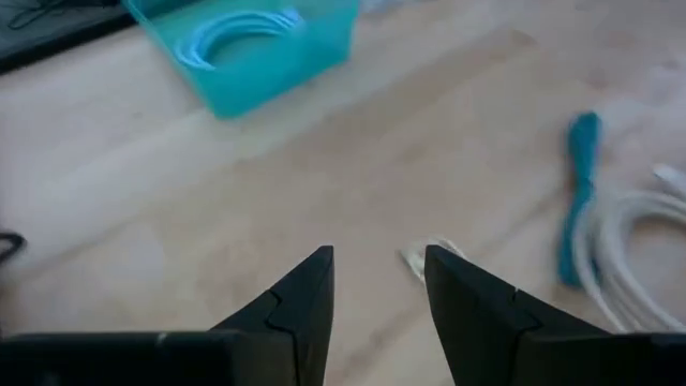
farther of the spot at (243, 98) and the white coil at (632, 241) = spot at (243, 98)
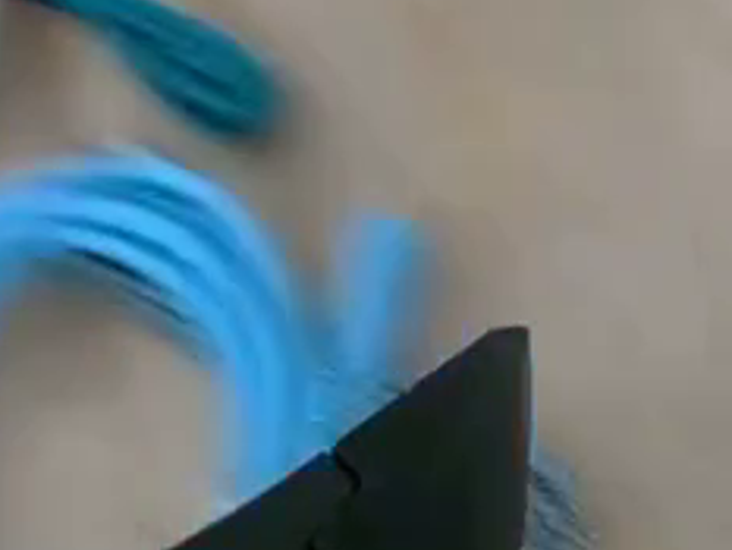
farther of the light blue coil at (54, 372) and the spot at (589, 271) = light blue coil at (54, 372)
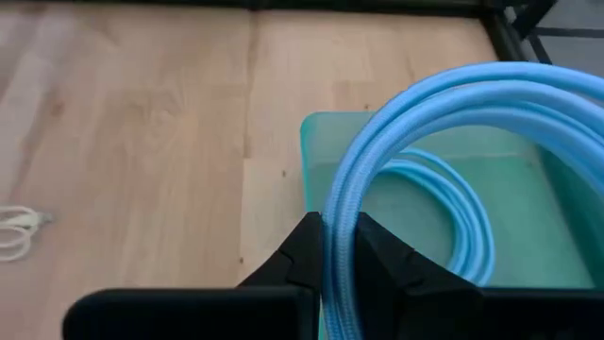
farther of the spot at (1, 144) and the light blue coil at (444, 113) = spot at (1, 144)
